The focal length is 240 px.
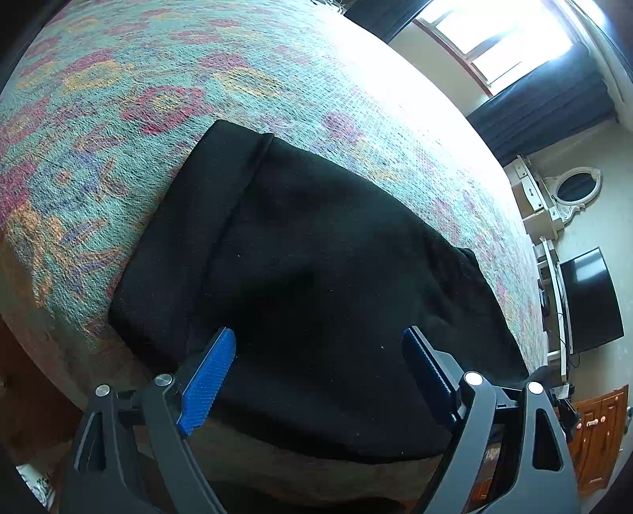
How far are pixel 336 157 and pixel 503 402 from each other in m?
0.21

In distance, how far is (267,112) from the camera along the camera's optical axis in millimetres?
185

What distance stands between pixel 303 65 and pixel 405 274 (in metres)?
0.32

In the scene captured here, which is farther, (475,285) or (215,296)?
(475,285)

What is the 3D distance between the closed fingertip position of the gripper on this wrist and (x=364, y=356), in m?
0.04

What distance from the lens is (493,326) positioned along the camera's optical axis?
25.5cm

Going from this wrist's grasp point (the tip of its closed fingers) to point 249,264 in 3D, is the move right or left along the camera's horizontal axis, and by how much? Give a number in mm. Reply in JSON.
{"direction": "left", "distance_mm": 34}

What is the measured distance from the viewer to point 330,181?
0.15 m

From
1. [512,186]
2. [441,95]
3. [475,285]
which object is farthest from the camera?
[512,186]

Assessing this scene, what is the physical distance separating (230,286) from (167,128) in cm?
12.6

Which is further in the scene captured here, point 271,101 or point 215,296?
point 271,101

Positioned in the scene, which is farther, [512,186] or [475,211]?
[512,186]

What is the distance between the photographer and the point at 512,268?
45.8 centimetres

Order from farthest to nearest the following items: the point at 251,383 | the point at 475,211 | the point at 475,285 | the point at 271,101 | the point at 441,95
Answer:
the point at 441,95, the point at 475,211, the point at 475,285, the point at 271,101, the point at 251,383

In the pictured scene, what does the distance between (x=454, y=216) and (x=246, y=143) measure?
1.007 ft

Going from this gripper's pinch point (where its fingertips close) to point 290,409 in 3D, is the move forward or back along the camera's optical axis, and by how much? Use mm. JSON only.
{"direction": "back", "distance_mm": 25}

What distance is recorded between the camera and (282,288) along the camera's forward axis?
125 millimetres

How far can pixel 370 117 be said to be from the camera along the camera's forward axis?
28.9 cm

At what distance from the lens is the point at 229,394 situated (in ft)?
0.31

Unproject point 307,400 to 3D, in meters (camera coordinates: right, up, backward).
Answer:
(-0.005, -0.069, -0.112)

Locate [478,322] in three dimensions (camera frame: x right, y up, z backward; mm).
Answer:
(186, -66, -235)

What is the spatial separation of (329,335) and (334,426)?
53 mm

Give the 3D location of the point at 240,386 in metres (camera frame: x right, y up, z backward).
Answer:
(-0.036, -0.056, -0.099)

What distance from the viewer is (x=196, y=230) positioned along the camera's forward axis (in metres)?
0.11

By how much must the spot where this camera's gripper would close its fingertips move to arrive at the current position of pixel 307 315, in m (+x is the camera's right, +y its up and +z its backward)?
(-0.005, 0.008, 0.003)

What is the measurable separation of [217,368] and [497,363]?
0.34 metres

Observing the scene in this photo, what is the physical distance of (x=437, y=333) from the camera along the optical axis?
0.614 feet
